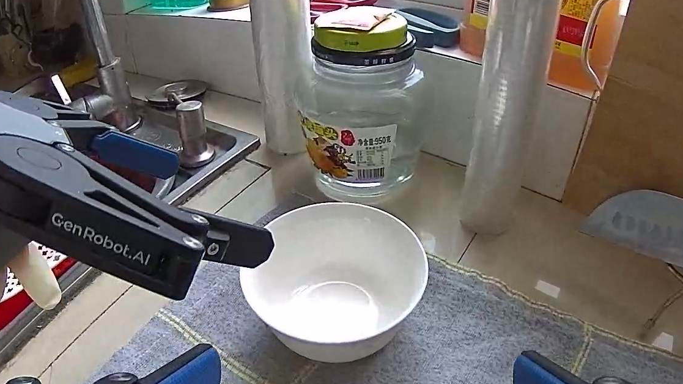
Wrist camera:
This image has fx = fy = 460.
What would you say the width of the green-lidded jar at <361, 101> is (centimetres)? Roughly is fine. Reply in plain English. To fit around the green-lidded jar at <361, 101>, the fingers should spread 10 centimetres.
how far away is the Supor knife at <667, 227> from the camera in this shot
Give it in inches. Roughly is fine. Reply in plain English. The camera is separated from the Supor knife at <667, 227> by 10 inches.
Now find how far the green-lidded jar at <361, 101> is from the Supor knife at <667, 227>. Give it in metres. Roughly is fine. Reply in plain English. The actual distance between the Supor knife at <667, 227> and the green-lidded jar at <361, 101> is close to 0.24 metres.
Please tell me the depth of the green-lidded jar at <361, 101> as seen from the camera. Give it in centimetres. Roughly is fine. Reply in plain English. The z-distance from the camera to the green-lidded jar at <361, 101> is 33 centimetres.
